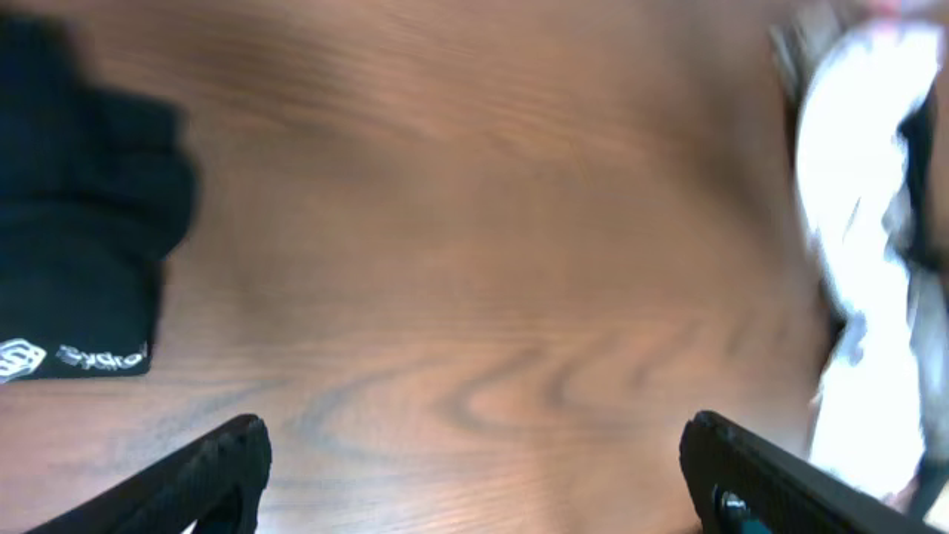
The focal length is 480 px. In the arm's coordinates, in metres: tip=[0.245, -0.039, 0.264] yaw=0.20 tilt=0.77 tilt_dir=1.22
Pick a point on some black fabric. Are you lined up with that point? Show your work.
Black fabric: at (97, 175)
Spot straight below the gripper: (296, 375)
Offset right in the picture ≈ -0.122 m
Offset up in the picture ≈ 0.114 m
Picture right, in the arm's axes = (cos(yaw), sin(yaw)) = (cos(0.20), sin(0.20)) = (0.980, 0.199)
Picture up, in the arm's axes = (-sin(yaw), cos(yaw)) = (-0.199, 0.980)
Move = offset right * picture right + offset up * picture up = -0.122 * (0.980, 0.199) + 0.114 * (-0.199, 0.980) = (-0.142, 0.087) m
Goal = tip + move = (0.245, -0.039) + (-0.142, 0.087) = (0.103, 0.048) m
Distance to move = sqrt((-0.142)^2 + 0.087^2) = 0.167 m
Lined up (within 0.02 m)? 0.167 >= 0.02, so no
